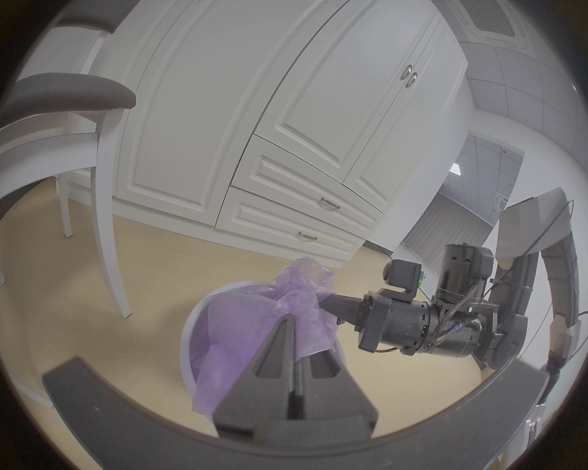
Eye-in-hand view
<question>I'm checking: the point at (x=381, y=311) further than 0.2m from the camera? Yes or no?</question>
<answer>No.</answer>
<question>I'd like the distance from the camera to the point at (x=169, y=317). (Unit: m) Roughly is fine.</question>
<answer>It's 0.30m away.</answer>
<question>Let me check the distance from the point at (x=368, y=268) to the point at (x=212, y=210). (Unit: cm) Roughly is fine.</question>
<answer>My estimate is 133cm.</answer>
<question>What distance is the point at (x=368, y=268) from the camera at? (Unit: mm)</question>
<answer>1349mm or so.</answer>
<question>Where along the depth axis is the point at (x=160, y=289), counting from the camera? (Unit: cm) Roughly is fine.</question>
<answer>Estimated at 34cm.</answer>
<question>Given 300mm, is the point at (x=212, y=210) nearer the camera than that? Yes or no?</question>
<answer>No.</answer>
